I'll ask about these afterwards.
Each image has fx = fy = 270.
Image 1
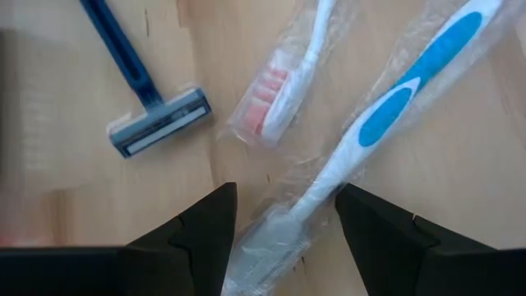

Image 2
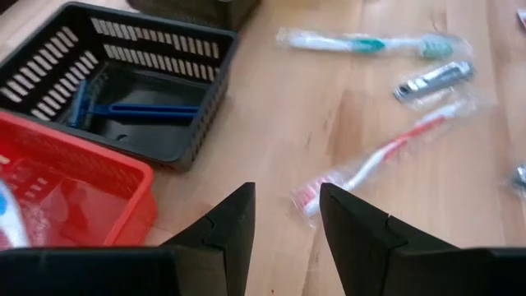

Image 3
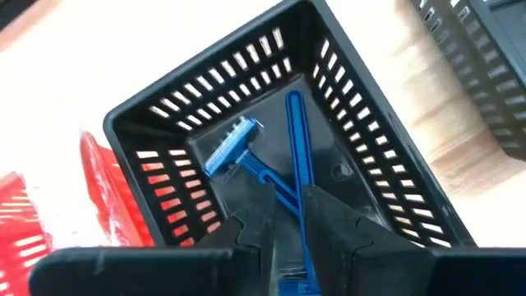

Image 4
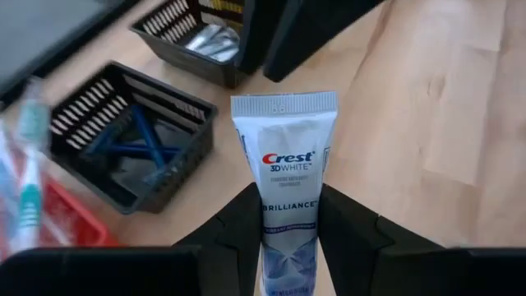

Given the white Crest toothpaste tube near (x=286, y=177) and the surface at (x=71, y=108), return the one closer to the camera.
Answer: the white Crest toothpaste tube near (x=286, y=177)
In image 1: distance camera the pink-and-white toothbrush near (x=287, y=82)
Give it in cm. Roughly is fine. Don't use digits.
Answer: eleven centimetres
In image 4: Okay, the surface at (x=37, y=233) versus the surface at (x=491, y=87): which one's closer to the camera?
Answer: the surface at (x=37, y=233)
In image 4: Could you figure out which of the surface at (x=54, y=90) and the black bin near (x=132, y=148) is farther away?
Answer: the surface at (x=54, y=90)
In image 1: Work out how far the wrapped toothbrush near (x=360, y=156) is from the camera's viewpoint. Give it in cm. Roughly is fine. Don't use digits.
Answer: ten centimetres
